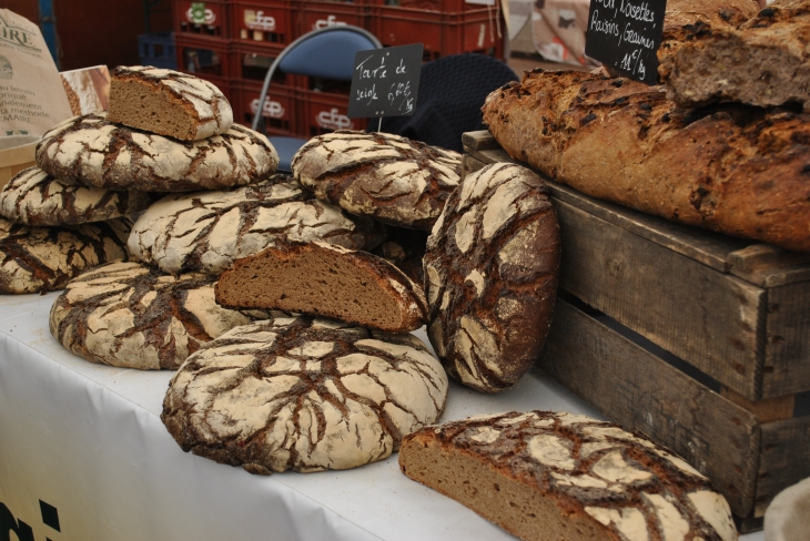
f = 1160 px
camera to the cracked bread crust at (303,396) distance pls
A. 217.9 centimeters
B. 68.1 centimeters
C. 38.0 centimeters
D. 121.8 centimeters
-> D
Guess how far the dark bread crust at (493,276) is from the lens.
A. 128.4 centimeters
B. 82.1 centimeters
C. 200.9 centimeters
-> A
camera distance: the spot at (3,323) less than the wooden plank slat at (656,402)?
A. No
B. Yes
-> A
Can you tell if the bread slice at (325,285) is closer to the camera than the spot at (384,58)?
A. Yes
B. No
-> A
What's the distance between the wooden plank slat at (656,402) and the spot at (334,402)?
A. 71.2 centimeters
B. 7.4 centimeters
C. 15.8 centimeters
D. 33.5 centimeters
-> D
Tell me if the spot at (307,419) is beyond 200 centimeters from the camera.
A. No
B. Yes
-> A
